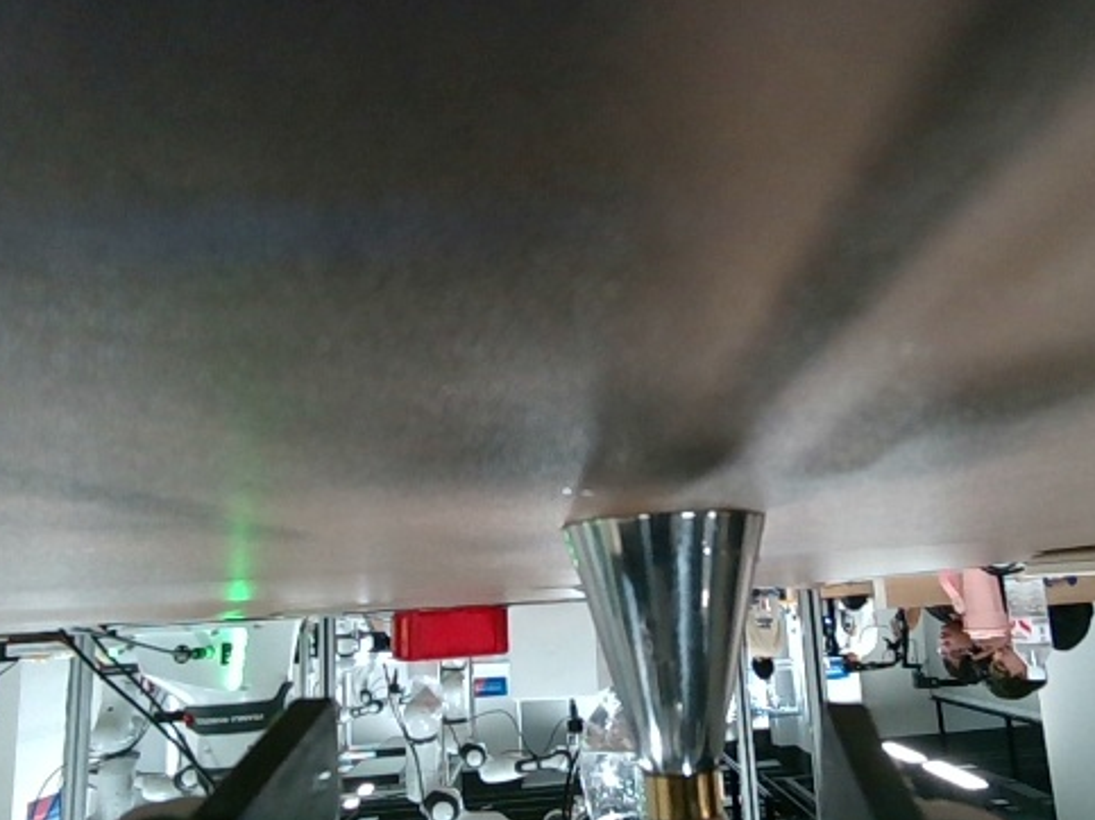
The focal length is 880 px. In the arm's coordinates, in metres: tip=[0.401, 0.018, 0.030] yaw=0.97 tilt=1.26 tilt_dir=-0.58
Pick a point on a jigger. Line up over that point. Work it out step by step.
Jigger: pixel (665, 576)
Where the gripper would land: (561, 548)
Error right in the picture ≈ 0.020 m
Error up in the picture ≈ 0.008 m (measured parallel to the ground, though from here the point appears below the landing spot)
Picture right, in the arm's axes = (cos(yaw), sin(yaw)) = (cos(0.97), sin(0.97)) = (0.565, 0.825)
Picture up, in the arm's axes = (-sin(yaw), cos(yaw)) = (-0.825, 0.565)
Move = error right × picture right + error up × picture up = 0.020 × (0.565, 0.825) + 0.008 × (-0.825, 0.565) = (0.005, 0.021) m
New position = tip + move = (0.401, 0.018) + (0.005, 0.021) = (0.406, 0.039) m
Distance to move = √(0.005² + 0.021²) = 0.022 m
Lined up to begin with (within 0.02 m)? 0.022 ≥ 0.02, so no
